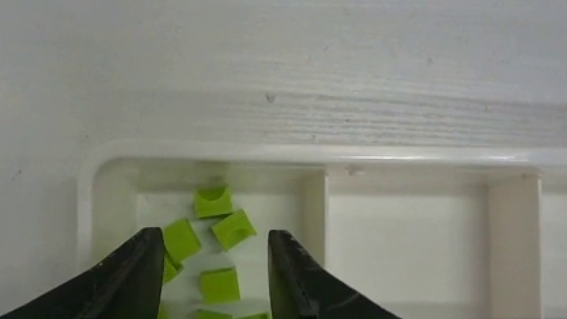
The white tray seen at (446, 235) would fall on which page of a book spread, left or right, if the image is printed mirrored? Answer in JSON. -> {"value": "left"}
In photo terms, if a rope tied to the white tray seen at (446, 235) is pulled leftwards, does the white tray seen at (446, 235) move away from the centre or toward the centre? Answer in JSON. -> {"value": "toward the centre"}
